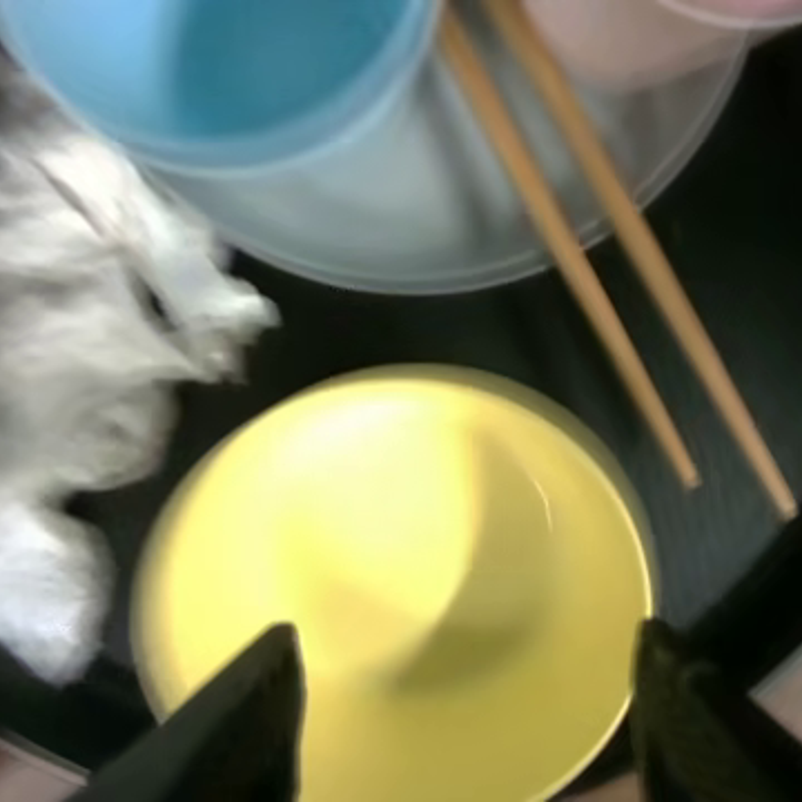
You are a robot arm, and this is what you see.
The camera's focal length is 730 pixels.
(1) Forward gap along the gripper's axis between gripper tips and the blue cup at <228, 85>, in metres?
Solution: 0.140 metres
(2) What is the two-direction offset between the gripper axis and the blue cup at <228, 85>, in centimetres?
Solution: Left by 6.5 centimetres, then up by 6.4 centimetres
